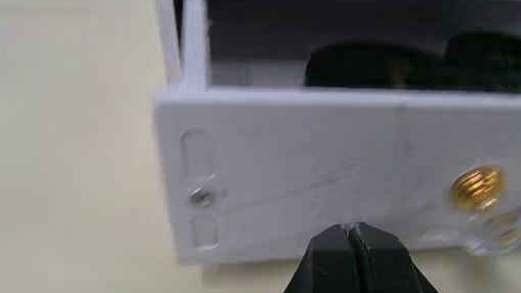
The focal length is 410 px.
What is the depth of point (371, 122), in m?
0.080
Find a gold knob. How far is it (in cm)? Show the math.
Location: (479, 183)
Opposite edges: (465, 210), (490, 165)
Span in pixels = sqrt((490 - 465)^2 + (210 - 165)^2) = 51 px
Physical span: about 1.2 cm
Distance from the camera = focal length * physical span / span in pixels = 410 * 1.2 / 51 = 9.6 cm
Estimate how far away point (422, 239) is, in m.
0.106
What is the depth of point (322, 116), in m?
0.077
